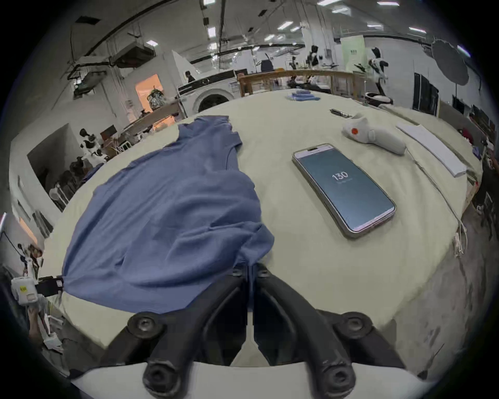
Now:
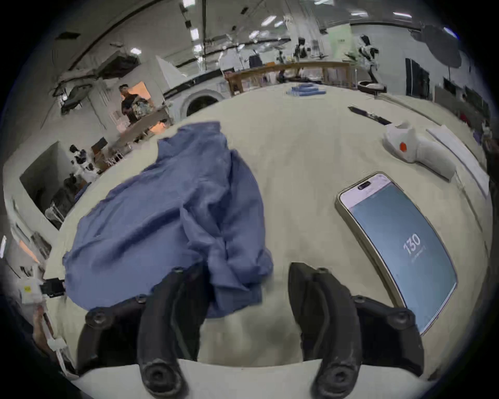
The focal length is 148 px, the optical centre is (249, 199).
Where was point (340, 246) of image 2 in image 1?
[289, 175]
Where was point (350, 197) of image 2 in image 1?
[301, 154]
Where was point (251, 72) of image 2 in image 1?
[262, 75]
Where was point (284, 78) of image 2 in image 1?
[295, 83]
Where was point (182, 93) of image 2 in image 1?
[196, 90]
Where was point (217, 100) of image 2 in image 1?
[227, 99]
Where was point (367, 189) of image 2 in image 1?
[314, 151]
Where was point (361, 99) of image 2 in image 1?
[350, 106]
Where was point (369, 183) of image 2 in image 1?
[317, 148]
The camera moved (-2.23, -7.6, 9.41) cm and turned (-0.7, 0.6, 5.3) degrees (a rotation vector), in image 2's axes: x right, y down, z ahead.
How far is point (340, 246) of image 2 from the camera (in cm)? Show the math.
Match in image 1: (289, 175)
Lens distortion: too large to triangulate
Estimated depth ≈ 9.7 cm
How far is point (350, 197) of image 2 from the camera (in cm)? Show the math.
Match in image 1: (301, 154)
Lens distortion: too large to triangulate
Estimated depth ≈ 11.4 cm
